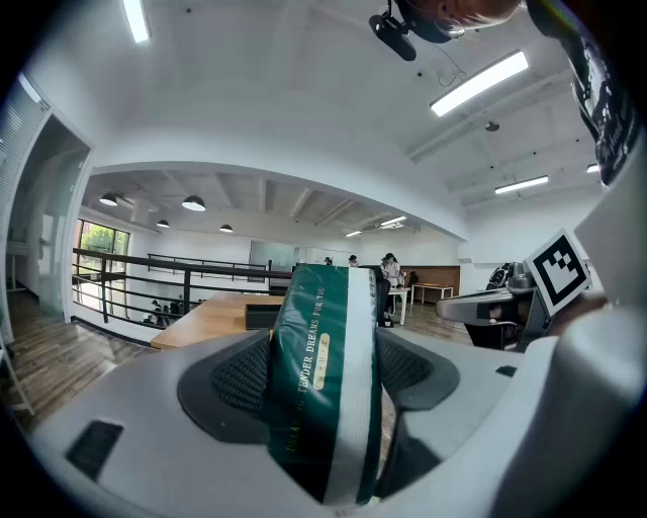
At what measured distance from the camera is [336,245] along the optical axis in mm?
7067

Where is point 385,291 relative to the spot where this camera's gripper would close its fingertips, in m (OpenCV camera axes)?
(0.712, 0.333, 1.501)

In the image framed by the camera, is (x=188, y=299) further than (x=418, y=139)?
No

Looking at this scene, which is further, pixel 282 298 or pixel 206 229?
pixel 206 229

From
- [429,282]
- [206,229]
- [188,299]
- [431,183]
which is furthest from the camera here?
[206,229]

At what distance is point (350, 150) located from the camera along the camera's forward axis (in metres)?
2.072

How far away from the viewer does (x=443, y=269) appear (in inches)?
170.02

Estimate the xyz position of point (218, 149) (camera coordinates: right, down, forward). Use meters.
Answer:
(-1.216, -1.288, 1.383)

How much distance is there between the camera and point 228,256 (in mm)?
6011

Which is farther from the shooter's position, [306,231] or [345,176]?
[306,231]

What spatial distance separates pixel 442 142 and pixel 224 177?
5.659 meters

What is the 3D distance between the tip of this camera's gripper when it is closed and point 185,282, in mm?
1868

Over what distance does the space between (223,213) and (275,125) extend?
550.0 centimetres

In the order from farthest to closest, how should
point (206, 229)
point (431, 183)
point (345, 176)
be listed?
1. point (206, 229)
2. point (431, 183)
3. point (345, 176)

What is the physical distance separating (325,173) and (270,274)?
1.451 m

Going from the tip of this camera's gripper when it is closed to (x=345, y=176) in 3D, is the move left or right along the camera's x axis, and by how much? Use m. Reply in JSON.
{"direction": "right", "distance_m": 0.326}

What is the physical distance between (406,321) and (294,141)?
4167 mm

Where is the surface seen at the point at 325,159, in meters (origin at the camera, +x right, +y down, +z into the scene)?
(0.051, -1.352, 1.889)

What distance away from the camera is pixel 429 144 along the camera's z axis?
2131 millimetres

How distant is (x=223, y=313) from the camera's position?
789mm

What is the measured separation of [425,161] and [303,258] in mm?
5513

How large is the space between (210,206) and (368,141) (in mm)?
6572

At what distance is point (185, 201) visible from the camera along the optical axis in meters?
2.420

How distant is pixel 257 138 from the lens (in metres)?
1.566

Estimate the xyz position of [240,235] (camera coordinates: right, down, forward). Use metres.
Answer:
(-3.499, -0.959, 6.097)

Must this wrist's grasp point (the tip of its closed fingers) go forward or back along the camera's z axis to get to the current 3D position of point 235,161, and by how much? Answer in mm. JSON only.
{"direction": "forward", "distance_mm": 1340}

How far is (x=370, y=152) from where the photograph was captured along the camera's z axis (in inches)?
87.52
